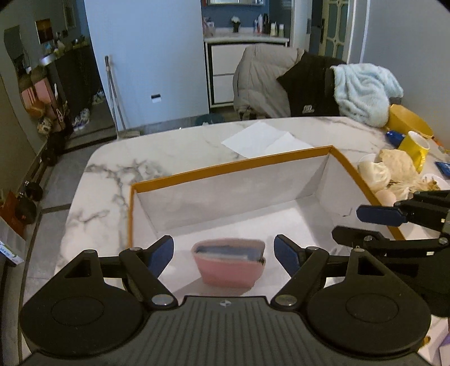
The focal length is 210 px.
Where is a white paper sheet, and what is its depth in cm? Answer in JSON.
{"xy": [264, 139], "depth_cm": 49.3}
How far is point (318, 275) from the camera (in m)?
0.073
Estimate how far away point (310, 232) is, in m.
0.318
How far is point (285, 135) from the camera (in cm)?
50.3
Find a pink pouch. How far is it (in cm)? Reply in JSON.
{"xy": [229, 267], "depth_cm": 20.8}
